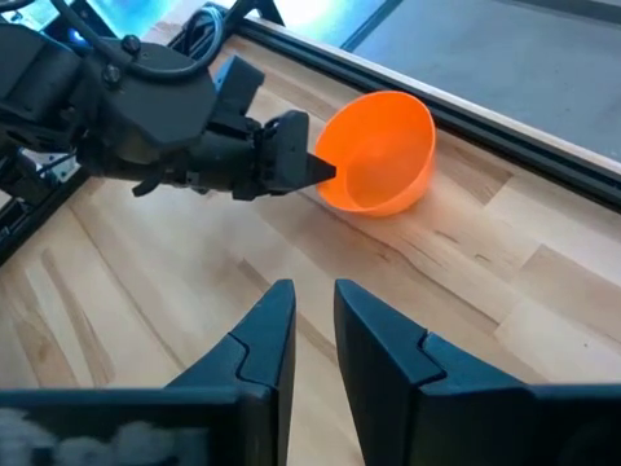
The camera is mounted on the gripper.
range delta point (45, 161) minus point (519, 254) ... 0.220 meters
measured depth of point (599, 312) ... 0.317 meters
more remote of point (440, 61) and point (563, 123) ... point (440, 61)
